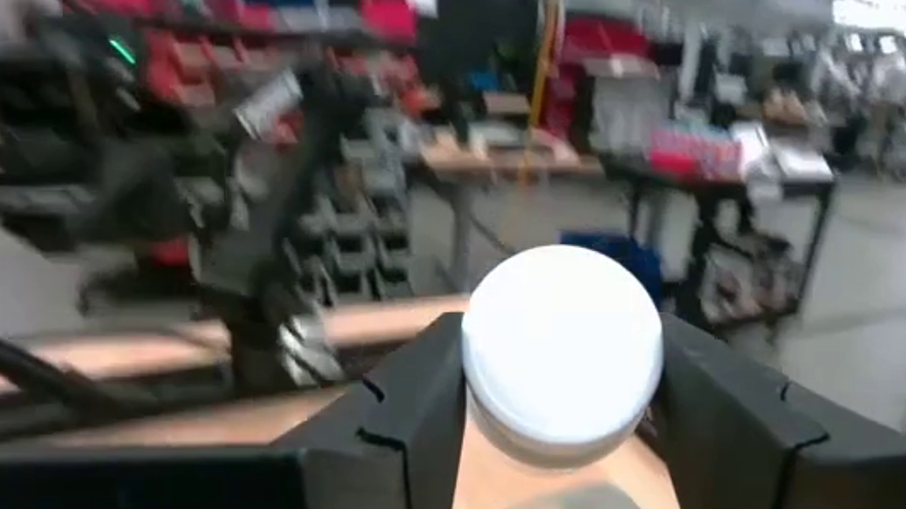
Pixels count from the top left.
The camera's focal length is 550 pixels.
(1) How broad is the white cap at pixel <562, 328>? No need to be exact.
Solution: 3 cm
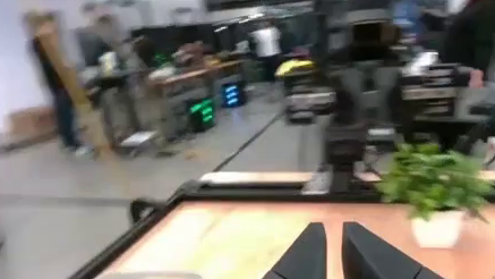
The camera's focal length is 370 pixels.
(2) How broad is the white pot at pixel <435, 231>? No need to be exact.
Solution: 7 cm
